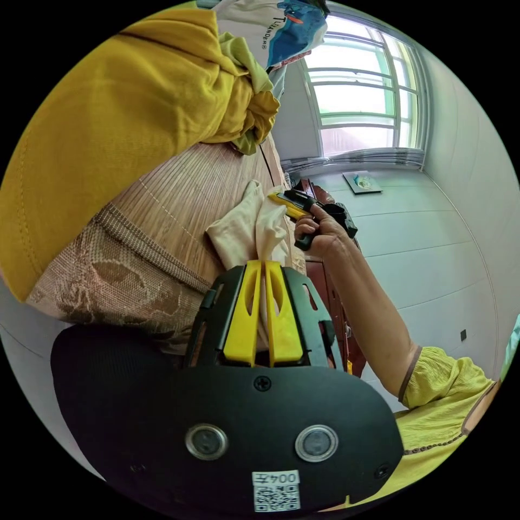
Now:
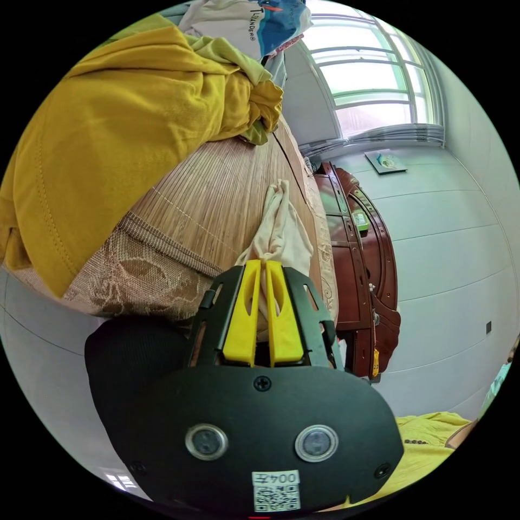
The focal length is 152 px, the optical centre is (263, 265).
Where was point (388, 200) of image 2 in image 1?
[361, 219]
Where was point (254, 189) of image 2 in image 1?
[239, 198]
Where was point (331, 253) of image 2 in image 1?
[305, 267]
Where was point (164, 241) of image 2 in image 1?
[145, 244]
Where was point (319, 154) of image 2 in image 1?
[299, 170]
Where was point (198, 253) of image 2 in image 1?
[182, 261]
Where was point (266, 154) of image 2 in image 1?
[252, 165]
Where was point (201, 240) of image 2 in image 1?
[186, 246]
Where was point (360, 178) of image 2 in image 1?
[336, 197]
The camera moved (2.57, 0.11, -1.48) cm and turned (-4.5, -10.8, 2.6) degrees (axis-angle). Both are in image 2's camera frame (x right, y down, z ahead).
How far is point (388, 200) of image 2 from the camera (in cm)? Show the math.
In image 1: (361, 219)
Lens distortion: too large to triangulate
Estimated depth ≈ 184.0 cm
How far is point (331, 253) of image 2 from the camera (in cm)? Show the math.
In image 1: (305, 267)
Lens distortion: small
Without the rotation = (305, 267) rotated by (4.5, 10.8, -2.6) degrees = (338, 252)
Shift in x = 338 - 331 = 7 px, too small to triangulate
Estimated depth ≈ 153.0 cm
